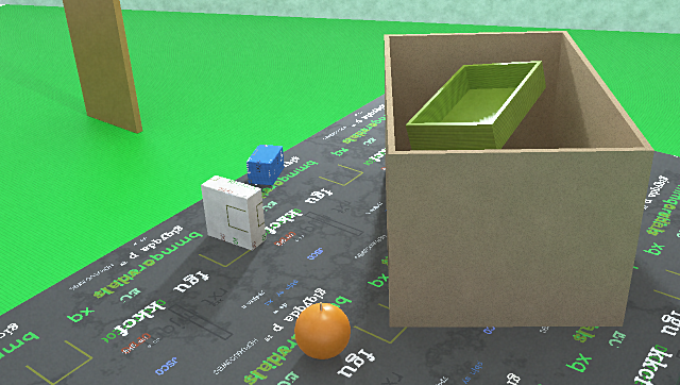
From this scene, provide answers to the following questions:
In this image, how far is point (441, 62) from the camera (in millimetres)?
1079

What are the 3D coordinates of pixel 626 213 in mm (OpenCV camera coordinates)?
(294, 21, 763)

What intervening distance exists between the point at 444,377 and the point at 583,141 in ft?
1.215

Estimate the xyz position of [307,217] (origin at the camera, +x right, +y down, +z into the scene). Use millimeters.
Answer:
(-46, 35, 1062)

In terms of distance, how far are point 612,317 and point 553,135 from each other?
36.7 cm

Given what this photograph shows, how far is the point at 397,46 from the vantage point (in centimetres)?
107.0

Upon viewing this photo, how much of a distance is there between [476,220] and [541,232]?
0.070 meters

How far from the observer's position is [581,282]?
809 mm

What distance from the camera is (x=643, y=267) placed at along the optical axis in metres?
0.929

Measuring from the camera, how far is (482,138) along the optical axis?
87.8cm

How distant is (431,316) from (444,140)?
21.5cm

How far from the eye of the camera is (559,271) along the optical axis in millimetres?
803

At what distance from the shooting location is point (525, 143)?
1139 millimetres

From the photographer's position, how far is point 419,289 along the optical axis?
822mm

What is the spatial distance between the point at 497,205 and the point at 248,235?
1.183 ft

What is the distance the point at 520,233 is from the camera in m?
0.781

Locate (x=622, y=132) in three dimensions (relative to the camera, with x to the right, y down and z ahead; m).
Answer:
(0.305, -0.065, 0.801)
